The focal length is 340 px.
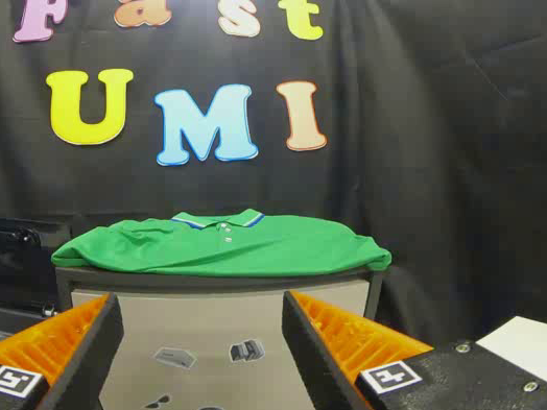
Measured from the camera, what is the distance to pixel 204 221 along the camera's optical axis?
1.898ft

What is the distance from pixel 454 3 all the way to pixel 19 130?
1522mm

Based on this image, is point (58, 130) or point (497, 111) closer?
point (497, 111)

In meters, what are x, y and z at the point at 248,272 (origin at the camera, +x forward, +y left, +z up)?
(0.367, 0.024, -0.085)

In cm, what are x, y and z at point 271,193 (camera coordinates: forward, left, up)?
(120.5, 0.5, 4.5)

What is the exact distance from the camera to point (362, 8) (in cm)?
115.0

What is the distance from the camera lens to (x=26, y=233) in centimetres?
52.4

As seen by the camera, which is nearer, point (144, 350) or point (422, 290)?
point (144, 350)

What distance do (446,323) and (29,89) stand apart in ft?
5.55

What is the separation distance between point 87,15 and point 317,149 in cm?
109.0

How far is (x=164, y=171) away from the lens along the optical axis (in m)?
1.13

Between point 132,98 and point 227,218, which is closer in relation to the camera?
point 227,218

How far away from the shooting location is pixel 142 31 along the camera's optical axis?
42.14 inches

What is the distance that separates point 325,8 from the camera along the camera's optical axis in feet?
4.08

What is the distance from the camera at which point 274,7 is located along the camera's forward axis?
1201mm

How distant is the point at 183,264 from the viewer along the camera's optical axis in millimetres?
364

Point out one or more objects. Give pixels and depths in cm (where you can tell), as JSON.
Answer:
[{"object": "pale cabinet", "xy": [209, 382], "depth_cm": 38.5}, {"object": "white sheet", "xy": [543, 348]}, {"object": "green polo shirt", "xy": [221, 246], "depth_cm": 42.1}]

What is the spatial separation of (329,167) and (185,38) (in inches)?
30.75
